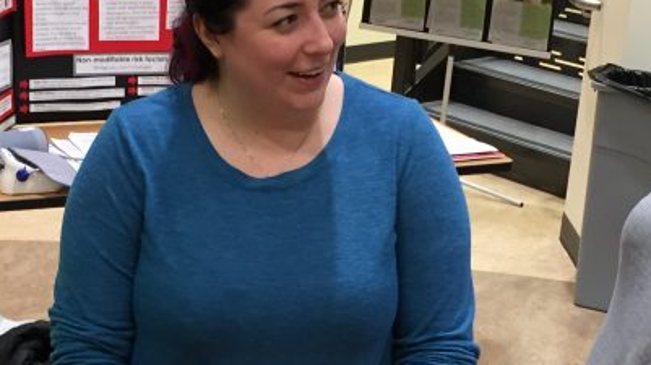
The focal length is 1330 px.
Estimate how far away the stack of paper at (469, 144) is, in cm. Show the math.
Opposite edges: (435, 127), (508, 160)
Actual size ≈ 22.4 cm
Size in pixels = √((508 - 435)² + (160 - 127)²) = 80 px
Depth = focal length × actual size / size in pixels = 1330 × 22.4 / 80 = 372.4 cm
